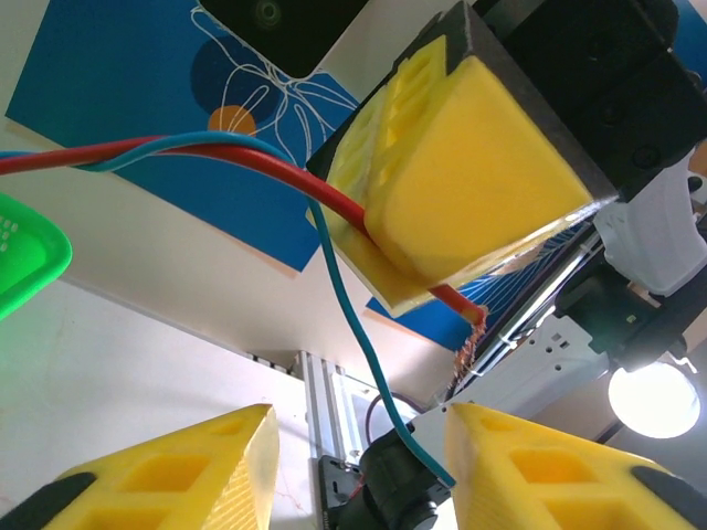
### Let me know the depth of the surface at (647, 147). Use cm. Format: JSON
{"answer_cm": 11.0}

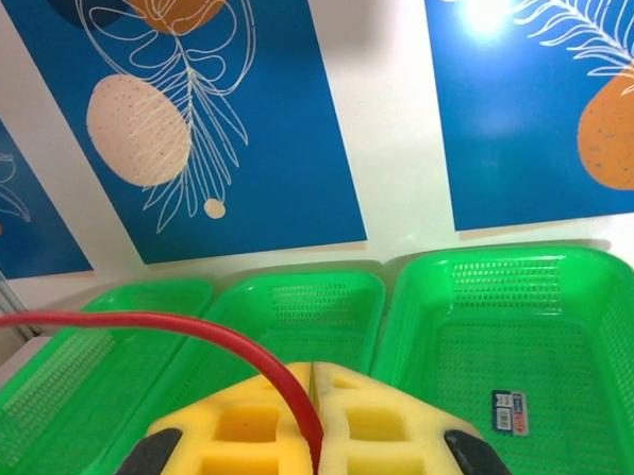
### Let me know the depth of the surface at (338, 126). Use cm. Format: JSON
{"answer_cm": 53.9}

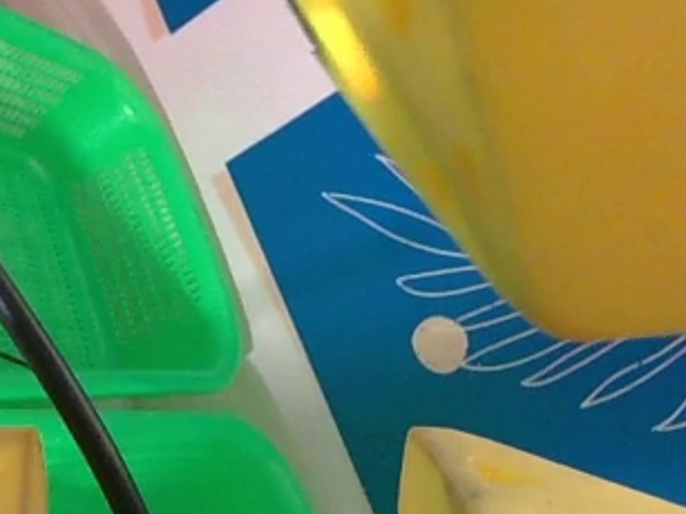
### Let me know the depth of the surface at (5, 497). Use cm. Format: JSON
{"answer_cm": 7.8}

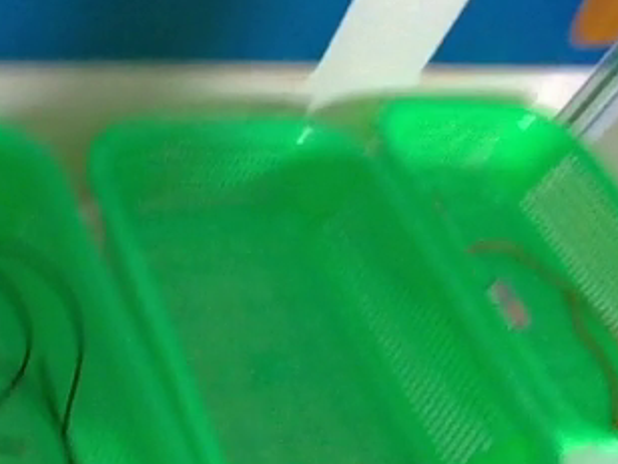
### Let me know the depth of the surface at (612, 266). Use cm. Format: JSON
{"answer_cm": 82.2}

